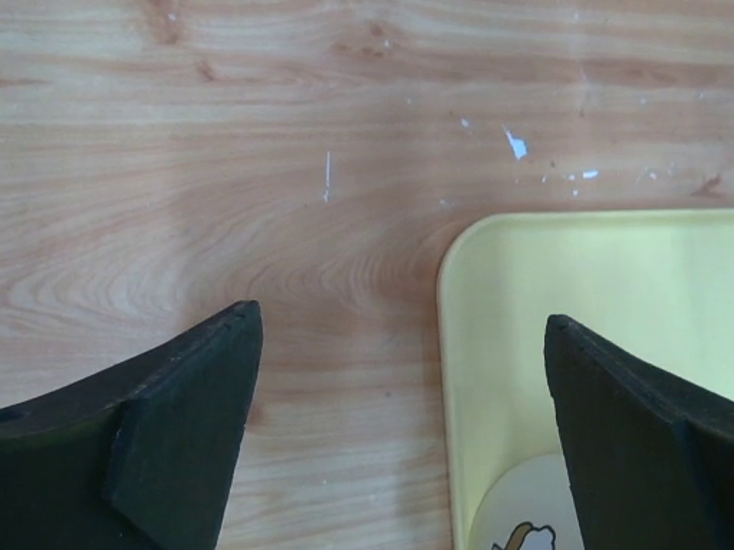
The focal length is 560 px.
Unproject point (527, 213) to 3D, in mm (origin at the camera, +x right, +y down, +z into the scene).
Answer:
(73, -28, 251)

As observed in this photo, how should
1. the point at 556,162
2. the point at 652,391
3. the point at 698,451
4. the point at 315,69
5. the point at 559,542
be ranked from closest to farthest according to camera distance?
the point at 698,451
the point at 652,391
the point at 559,542
the point at 315,69
the point at 556,162

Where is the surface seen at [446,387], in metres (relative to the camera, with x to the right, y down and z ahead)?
(0.035, 0.048, 0.244)

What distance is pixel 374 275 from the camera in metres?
0.246

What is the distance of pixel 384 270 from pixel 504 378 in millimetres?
74

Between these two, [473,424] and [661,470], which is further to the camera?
[473,424]

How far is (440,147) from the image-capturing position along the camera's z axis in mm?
256

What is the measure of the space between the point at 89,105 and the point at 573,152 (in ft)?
0.714

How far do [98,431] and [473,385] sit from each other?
0.639 ft

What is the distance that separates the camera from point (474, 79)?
0.859 feet

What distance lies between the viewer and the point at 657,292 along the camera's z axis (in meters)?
0.273

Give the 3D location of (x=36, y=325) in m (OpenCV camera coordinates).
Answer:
(-0.123, 0.019, 0.217)

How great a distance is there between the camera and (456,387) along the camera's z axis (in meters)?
0.245

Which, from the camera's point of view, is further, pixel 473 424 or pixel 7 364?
pixel 473 424

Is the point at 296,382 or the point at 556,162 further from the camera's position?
the point at 556,162

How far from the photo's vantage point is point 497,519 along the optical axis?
230mm

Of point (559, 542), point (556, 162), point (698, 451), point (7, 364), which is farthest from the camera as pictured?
point (556, 162)

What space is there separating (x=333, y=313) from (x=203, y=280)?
0.055 metres

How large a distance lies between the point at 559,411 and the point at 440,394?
0.119m

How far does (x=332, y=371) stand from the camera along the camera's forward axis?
0.239 m

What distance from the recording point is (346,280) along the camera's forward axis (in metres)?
0.243

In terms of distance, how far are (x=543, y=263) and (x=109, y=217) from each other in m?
0.188

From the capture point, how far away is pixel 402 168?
25.2 centimetres
